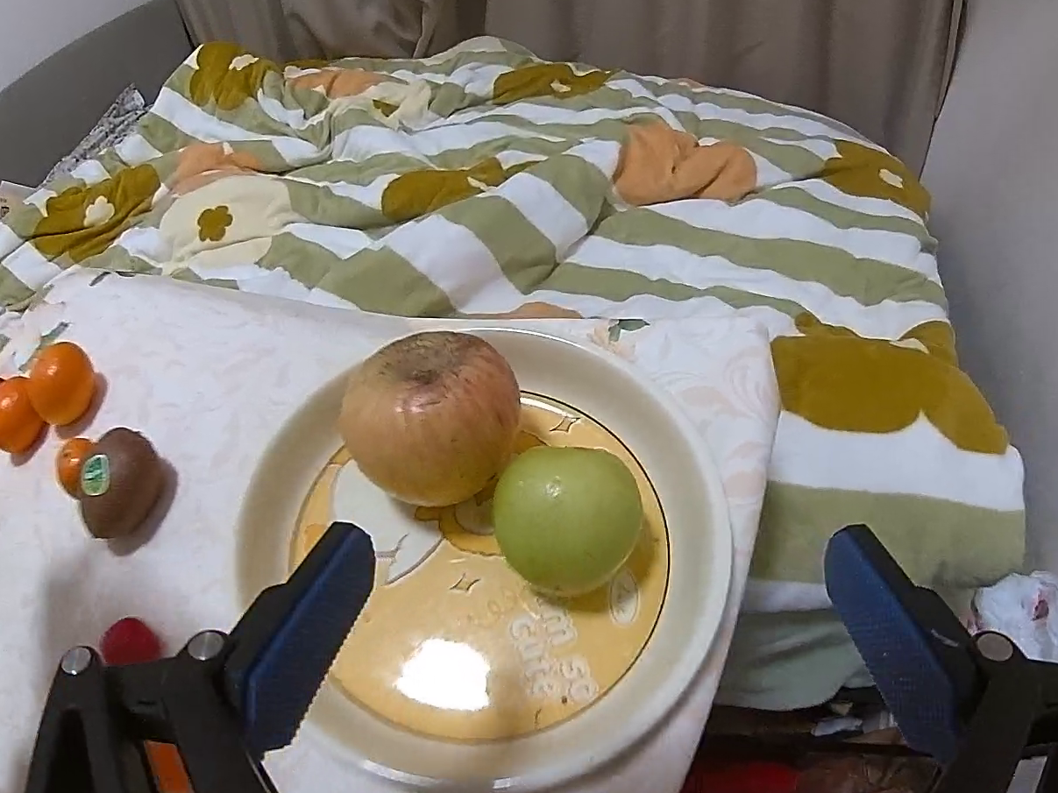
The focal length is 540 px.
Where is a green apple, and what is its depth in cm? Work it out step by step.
Pixel: (567, 509)
Edges: (493, 521), (642, 521)
Apparent size = 642 − 493 = 149 px
Actual size ≈ 5.1 cm
Distance from the camera = focal length × actual size / apparent size = 540 × 5.1 / 149 = 18.5 cm
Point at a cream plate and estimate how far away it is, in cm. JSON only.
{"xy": [465, 683], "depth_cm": 17.3}
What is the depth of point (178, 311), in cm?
30.7
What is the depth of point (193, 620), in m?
0.178
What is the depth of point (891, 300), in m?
0.581
